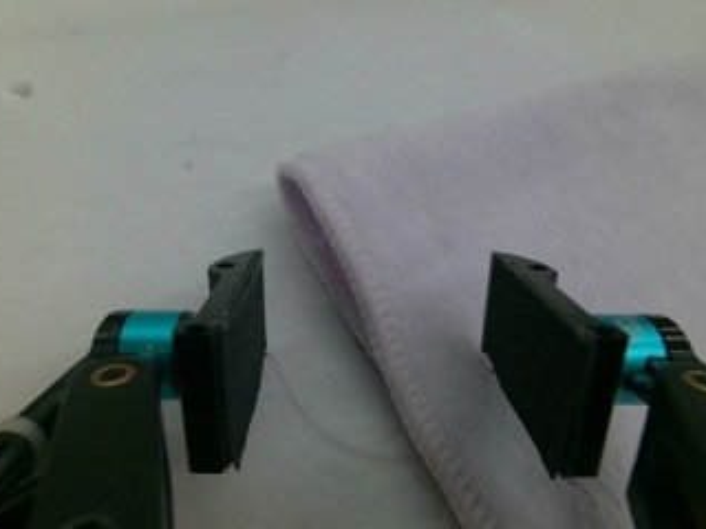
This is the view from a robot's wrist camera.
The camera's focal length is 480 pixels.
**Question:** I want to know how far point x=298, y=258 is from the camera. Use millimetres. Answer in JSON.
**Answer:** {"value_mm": 120}

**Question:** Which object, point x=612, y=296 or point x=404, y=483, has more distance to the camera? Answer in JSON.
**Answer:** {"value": "point x=612, y=296"}

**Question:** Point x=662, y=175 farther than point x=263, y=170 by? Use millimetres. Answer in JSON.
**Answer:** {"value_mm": 29}

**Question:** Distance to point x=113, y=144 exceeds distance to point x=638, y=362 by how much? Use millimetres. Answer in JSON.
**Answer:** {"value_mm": 62}

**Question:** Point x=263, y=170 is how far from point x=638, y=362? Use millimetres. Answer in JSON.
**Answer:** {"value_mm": 104}

